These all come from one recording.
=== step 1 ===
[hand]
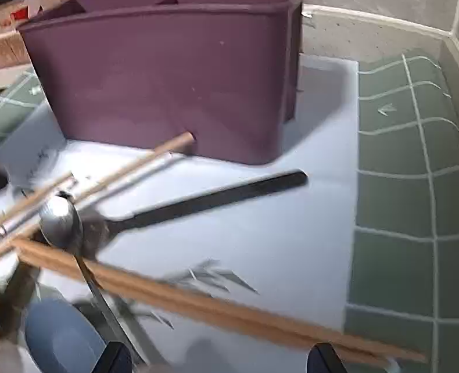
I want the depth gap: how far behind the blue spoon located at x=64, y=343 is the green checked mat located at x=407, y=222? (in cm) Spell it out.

Five centimetres.

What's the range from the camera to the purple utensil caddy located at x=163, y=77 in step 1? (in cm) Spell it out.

Twenty centimetres.

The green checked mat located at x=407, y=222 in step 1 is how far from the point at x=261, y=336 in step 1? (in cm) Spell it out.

Eleven centimetres.

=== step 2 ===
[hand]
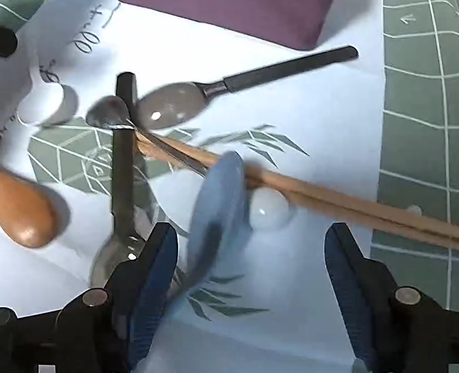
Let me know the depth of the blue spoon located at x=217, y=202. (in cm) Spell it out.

Sixteen centimetres.

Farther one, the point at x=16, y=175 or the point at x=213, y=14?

The point at x=213, y=14.

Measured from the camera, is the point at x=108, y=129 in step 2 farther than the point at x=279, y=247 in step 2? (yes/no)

Yes.

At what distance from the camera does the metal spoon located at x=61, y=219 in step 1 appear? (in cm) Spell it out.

Nineteen centimetres.

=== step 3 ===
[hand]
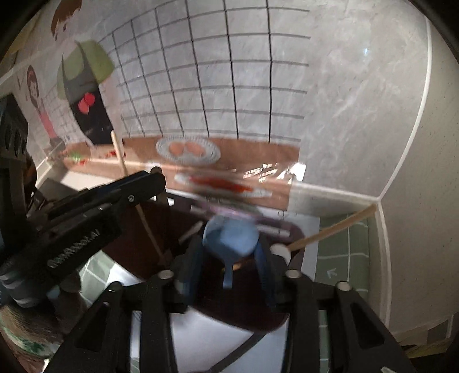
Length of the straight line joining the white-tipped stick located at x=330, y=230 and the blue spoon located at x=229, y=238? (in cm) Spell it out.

Seven centimetres.

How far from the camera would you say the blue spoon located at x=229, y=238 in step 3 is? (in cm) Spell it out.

Eleven centimetres.

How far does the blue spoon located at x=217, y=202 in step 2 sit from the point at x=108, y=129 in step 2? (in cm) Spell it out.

Nine centimetres.

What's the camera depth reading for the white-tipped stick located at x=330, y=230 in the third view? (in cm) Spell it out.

Eleven centimetres.

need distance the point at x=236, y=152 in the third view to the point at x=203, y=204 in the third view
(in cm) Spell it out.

Ten centimetres.

